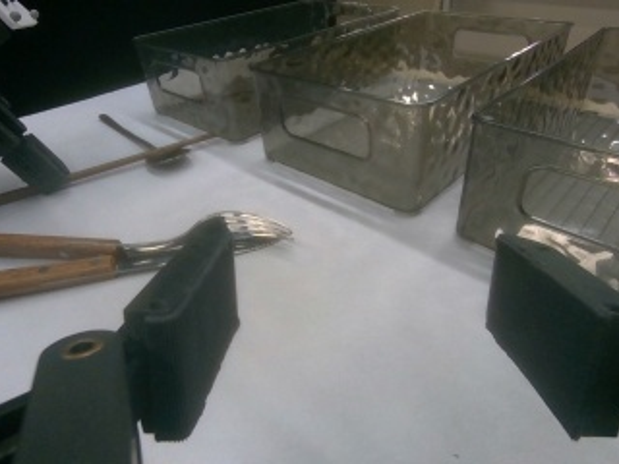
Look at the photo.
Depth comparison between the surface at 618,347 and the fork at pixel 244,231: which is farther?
fork at pixel 244,231
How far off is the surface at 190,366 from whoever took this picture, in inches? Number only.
2.7
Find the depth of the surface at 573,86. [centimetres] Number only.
34.1
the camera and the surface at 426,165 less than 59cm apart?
yes
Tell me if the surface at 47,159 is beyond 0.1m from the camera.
yes
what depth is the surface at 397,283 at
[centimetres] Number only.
23.2
